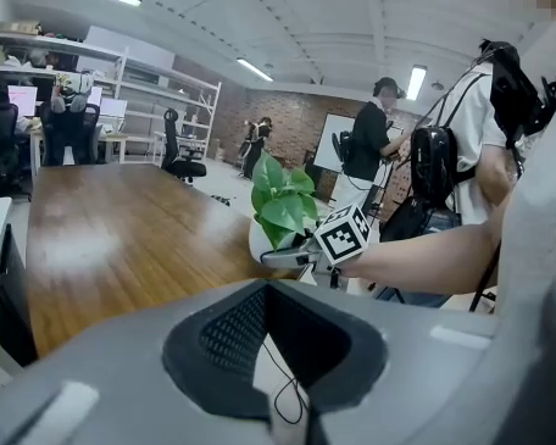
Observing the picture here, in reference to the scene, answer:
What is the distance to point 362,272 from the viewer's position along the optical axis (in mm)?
327

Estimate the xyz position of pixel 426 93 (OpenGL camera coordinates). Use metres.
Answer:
(2.886, 2.289, -2.469)

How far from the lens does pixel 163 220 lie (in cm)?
45.2

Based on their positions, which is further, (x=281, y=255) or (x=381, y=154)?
(x=381, y=154)

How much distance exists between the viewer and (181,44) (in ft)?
7.553

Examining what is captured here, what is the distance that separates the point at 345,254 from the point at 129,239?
0.434 m

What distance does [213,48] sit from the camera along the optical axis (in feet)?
8.532

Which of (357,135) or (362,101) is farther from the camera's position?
(362,101)

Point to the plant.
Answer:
(284, 199)

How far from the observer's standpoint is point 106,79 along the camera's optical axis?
1.411 metres

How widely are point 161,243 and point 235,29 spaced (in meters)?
3.792

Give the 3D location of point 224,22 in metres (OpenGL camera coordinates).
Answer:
(-0.832, 3.253, -1.897)

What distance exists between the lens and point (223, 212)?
0.606 meters

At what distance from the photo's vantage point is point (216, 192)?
2846 mm

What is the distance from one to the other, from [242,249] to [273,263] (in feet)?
0.439

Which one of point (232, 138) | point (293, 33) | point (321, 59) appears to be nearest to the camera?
point (293, 33)

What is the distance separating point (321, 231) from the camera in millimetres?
308

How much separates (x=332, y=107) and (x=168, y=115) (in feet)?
11.292
